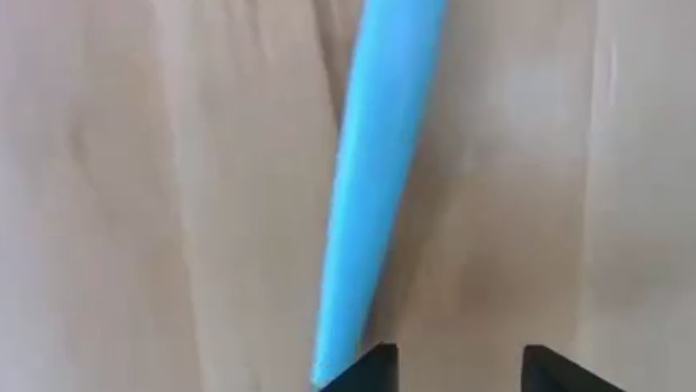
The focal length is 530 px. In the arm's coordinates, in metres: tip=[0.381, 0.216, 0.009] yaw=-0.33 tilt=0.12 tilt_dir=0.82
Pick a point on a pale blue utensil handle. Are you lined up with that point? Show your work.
Pale blue utensil handle: pixel (370, 169)
Where the gripper would land: (454, 340)
Error right in the picture ≈ -0.018 m
Error up in the picture ≈ 0.040 m
Picture right, in the arm's axes = (cos(yaw), sin(yaw)) = (cos(-0.33), sin(-0.33)) = (0.946, -0.324)
Picture up, in the arm's axes = (-sin(yaw), cos(yaw)) = (0.324, 0.946)
Move = error right × picture right + error up × picture up = -0.018 × (0.946, -0.324) + 0.040 × (0.324, 0.946) = (-0.004, 0.044) m
Target = tip + move = (0.381, 0.216) + (-0.004, 0.044) = (0.377, 0.260) m
Distance to move = √((-0.004)² + 0.044²) = 0.044 m
Lined up (within 0.02 m)? 0.044 ≥ 0.02, so no
